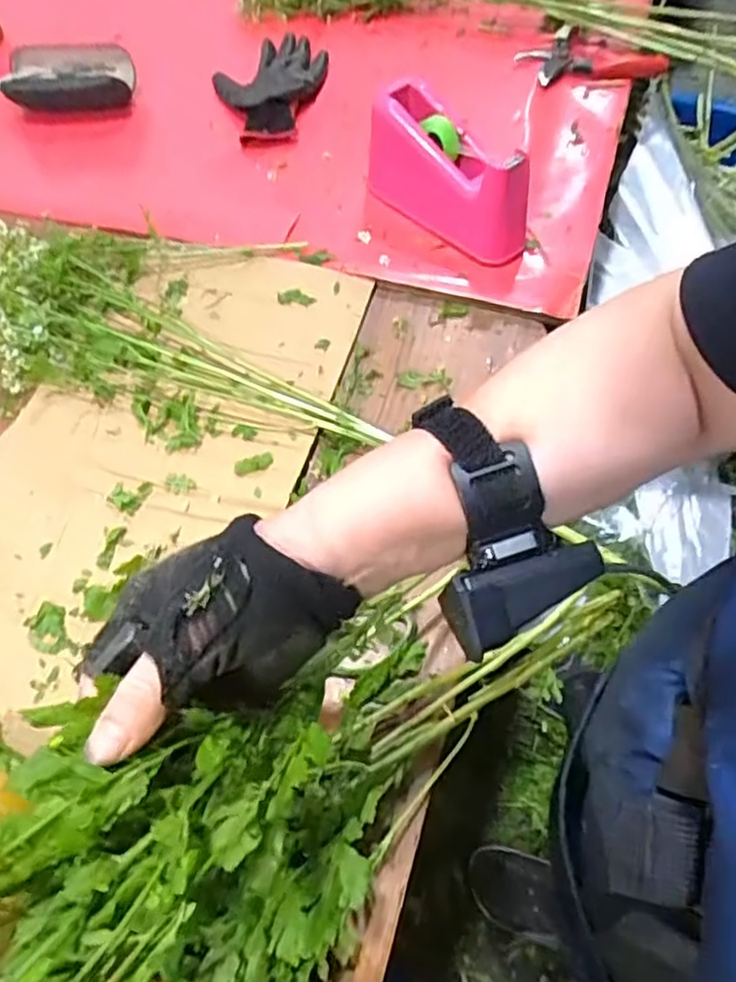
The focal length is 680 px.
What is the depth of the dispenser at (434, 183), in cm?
72.0
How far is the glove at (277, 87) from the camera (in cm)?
86.1
